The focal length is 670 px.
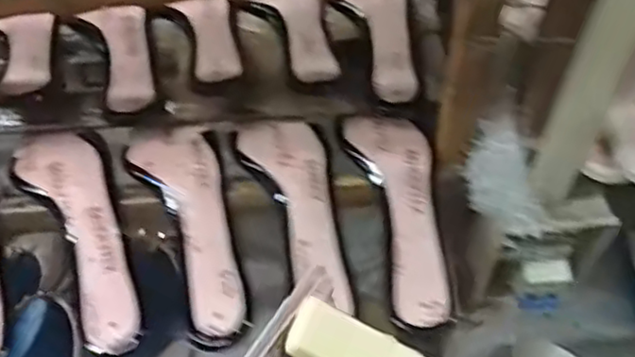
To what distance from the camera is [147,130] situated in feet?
1.825

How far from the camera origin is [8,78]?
1.760ft

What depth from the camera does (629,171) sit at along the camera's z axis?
0.461 meters

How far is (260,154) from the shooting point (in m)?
0.529

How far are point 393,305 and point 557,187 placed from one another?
0.149m

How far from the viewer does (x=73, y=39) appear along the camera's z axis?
61.2 centimetres

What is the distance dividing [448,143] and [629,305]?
38.0cm

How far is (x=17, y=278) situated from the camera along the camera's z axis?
2.547 ft

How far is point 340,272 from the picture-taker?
481 millimetres

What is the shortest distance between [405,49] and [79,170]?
0.924ft

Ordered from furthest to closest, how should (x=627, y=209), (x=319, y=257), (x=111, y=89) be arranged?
1. (x=627, y=209)
2. (x=111, y=89)
3. (x=319, y=257)

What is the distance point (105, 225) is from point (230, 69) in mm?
156

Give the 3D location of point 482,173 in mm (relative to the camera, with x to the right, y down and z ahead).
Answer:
(125, -4, 503)

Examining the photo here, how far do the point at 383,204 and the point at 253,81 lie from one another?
150 millimetres

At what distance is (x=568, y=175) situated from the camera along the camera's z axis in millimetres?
480

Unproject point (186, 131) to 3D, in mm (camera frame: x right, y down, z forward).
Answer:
(-108, -39, 549)

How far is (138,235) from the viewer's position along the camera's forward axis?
0.495 m

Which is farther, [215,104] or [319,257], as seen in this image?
[215,104]

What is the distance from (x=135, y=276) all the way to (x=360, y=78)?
0.239 m

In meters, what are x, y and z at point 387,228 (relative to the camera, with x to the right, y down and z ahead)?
(0.053, 0.038, 0.505)

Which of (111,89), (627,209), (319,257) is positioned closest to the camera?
(319,257)

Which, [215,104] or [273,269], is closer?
[273,269]
